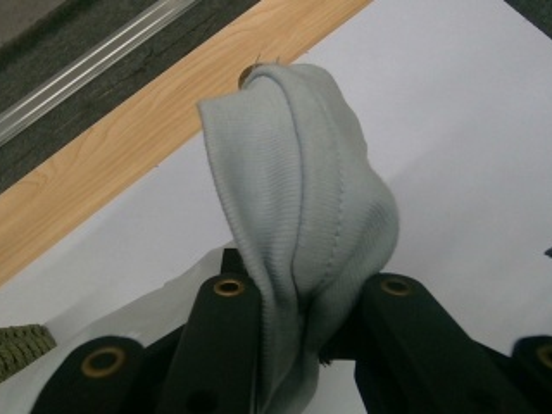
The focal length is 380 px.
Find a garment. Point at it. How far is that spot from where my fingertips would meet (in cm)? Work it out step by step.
Where the fingertips would meet: at (282, 232), depth: about 11.4 cm
Garment: at (307, 200), depth: about 7.9 cm
Forward = object depth - fingertip depth = 7.9 - 11.4 = -3.5 cm
Right of the fingertips: about 0.2 cm
Down from the fingertips: about -0.9 cm
Distance = sqrt(forward^2 + right^2 + down^2) = sqrt((-3.5)^2 + 0.2^2 + (-0.9)^2) = 3.6 cm
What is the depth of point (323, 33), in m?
0.43
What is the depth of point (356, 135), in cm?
9.3
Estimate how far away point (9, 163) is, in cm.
108.5
